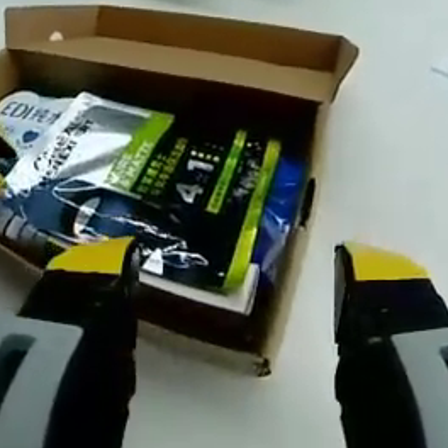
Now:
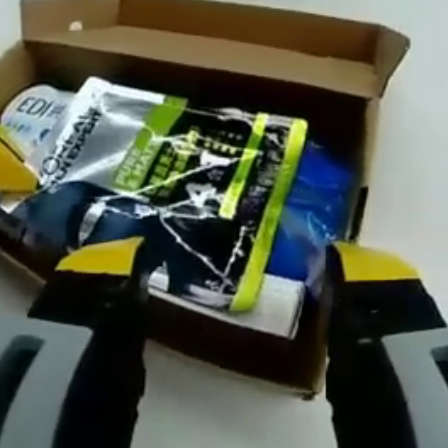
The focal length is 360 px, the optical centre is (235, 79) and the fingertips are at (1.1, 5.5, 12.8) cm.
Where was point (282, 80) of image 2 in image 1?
[246, 87]
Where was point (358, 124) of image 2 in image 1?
[310, 126]
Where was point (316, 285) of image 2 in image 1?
[272, 270]
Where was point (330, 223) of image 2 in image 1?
[282, 214]
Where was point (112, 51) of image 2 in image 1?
[91, 60]
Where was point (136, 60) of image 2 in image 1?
[113, 68]
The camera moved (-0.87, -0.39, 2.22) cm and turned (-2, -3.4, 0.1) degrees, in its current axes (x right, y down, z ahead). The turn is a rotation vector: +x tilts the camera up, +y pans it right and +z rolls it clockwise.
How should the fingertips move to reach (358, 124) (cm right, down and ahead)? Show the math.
In image 1: (310, 126)
Lens distortion: too large to triangulate
Depth by eye ≈ 19.8 cm
Right of the camera ≈ 7.1 cm
Down from the camera ≈ 2.6 cm
Offset = (right, down, depth) − fingertips = (7.1, 2.6, 19.8) − (1.1, 5.5, 12.8) = (6.0, -2.9, 7.0) cm
Would closing now pinch that exact spot? no
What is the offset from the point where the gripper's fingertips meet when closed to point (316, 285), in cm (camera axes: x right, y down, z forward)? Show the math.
In image 1: (272, 270)
Lens distortion: too large to triangulate
Depth by eye ≈ 14.2 cm
Right of the camera ≈ 3.7 cm
Down from the camera ≈ 9.5 cm
Offset = (right, down, depth) − fingertips = (3.7, 9.5, 14.2) − (1.1, 5.5, 12.8) = (2.6, 4.0, 1.4) cm
Would closing now pinch that exact spot? no
